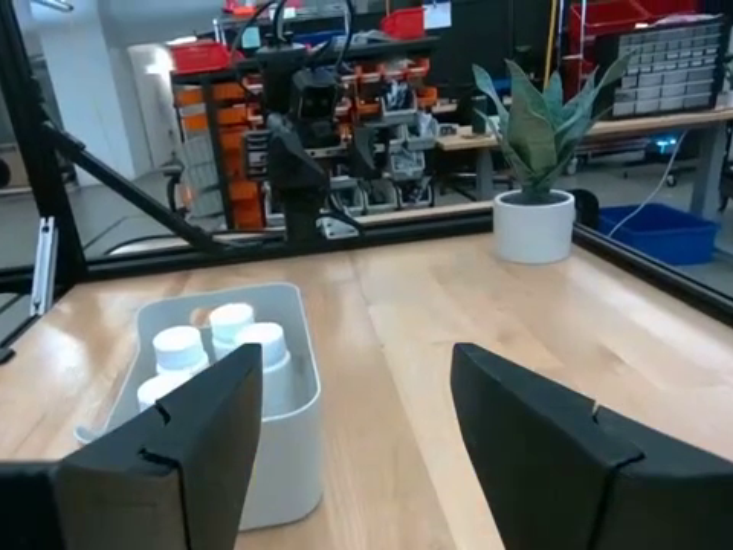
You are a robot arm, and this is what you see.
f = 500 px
the round cap at (x=232, y=315) left-right relation to gripper ... Left.
end effector approach distance the round cap at (x=232, y=315) ... 26 cm.
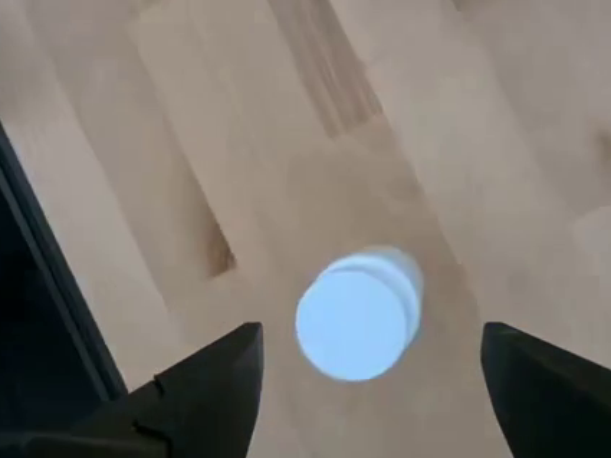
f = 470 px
end effector approach distance the round cap at (x=350, y=318) ... 3 cm.
